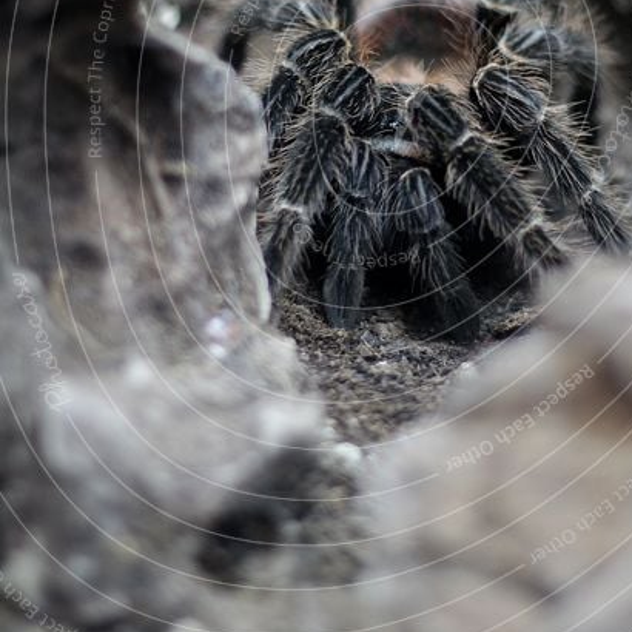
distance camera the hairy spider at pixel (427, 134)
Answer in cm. 44.0
